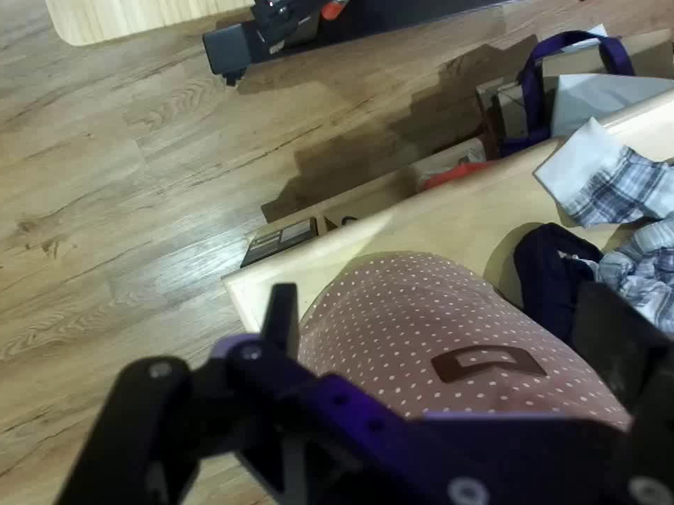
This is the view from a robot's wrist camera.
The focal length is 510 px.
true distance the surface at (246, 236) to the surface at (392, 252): 549 mm
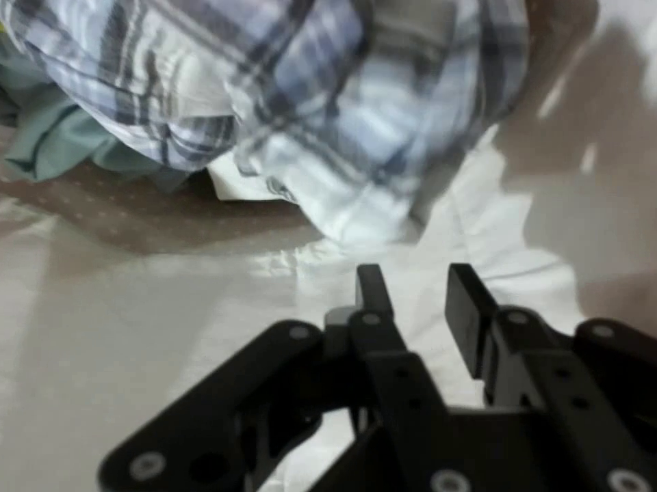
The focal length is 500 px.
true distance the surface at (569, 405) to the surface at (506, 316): 42 mm
